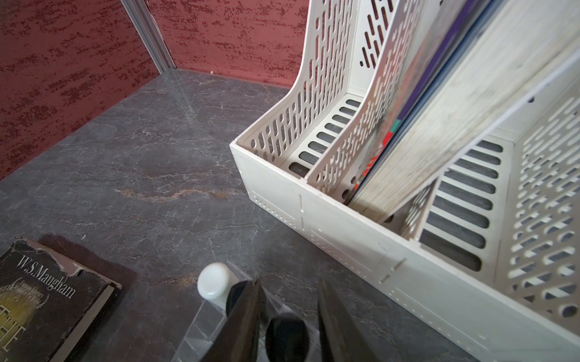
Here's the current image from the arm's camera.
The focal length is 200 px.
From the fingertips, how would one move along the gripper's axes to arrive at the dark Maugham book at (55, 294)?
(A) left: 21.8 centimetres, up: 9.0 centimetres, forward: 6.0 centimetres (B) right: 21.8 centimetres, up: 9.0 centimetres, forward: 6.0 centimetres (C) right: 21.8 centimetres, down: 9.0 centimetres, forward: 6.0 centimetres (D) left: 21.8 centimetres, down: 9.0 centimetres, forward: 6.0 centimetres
(D)
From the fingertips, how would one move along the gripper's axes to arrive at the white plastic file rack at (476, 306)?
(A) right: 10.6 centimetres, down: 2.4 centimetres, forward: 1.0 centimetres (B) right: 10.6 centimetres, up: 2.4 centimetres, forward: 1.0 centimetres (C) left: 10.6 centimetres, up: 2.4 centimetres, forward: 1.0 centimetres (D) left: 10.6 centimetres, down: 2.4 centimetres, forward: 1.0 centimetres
(A)
